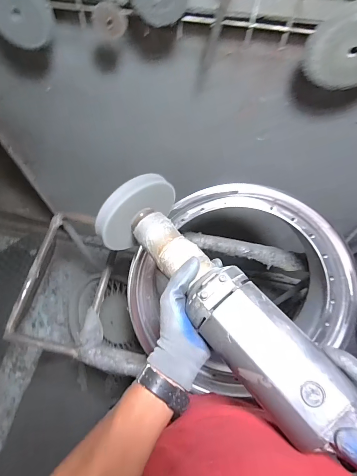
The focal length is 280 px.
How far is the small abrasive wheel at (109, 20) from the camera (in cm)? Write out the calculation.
Edge pixels: (109, 1), (109, 40)
Real size ≈ 6.2 cm
Size in pixels = 40 − 1 = 39 px
Distance = focal length × real size / size in pixels = 280 × 6.2 / 39 = 44.5 cm
